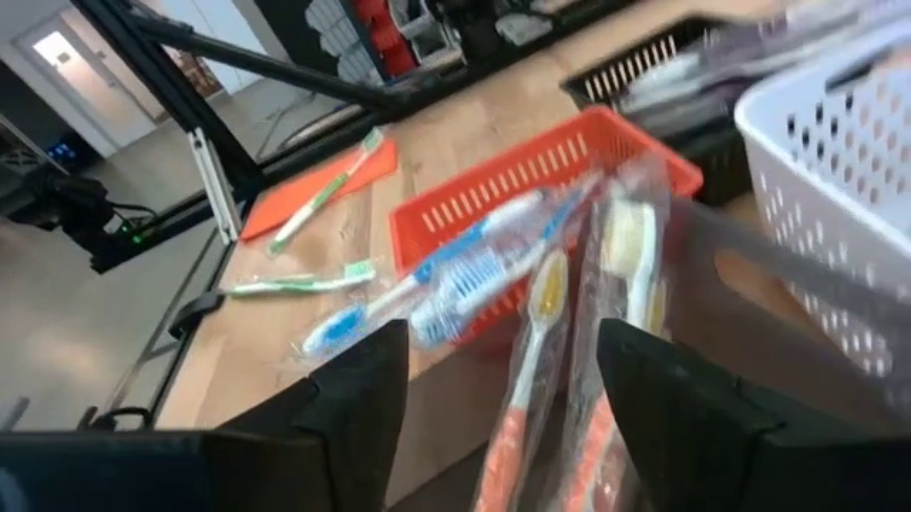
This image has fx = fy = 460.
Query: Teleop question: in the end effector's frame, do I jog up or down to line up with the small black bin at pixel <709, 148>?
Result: Up
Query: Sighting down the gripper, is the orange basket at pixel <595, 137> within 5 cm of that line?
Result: Nope
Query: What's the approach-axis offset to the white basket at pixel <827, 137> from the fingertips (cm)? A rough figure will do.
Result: 10 cm
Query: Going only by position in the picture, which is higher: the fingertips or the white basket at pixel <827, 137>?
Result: The white basket at pixel <827, 137>
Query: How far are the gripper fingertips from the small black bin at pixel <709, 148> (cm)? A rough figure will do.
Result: 18 cm
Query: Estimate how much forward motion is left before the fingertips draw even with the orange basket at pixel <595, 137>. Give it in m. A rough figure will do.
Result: 0.20 m
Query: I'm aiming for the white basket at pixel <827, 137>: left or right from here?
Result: Right
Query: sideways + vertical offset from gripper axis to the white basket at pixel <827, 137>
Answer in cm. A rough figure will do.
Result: Right by 15 cm, up by 4 cm
